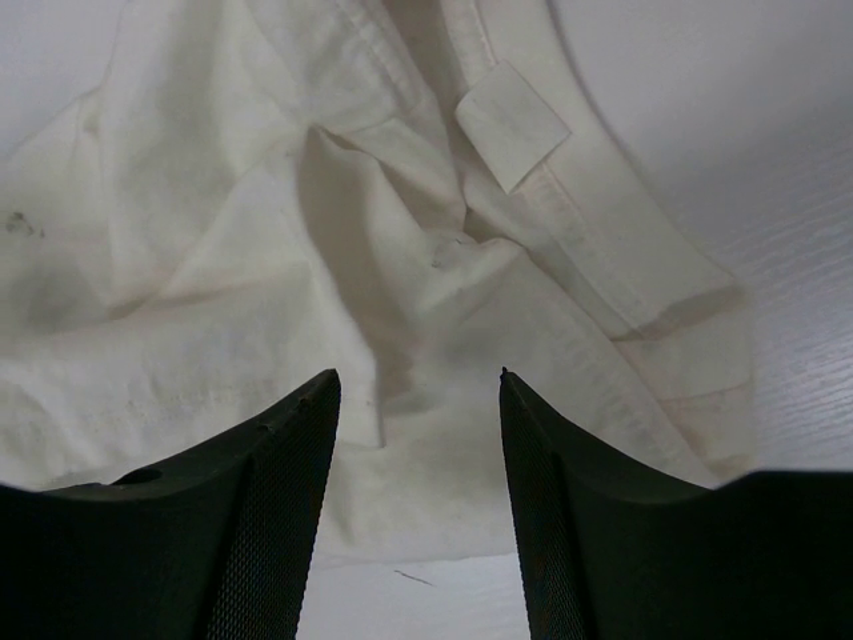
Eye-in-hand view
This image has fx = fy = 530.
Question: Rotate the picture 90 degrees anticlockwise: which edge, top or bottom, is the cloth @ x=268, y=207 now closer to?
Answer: bottom

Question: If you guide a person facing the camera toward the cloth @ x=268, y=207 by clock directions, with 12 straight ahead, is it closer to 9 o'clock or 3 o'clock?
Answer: 3 o'clock

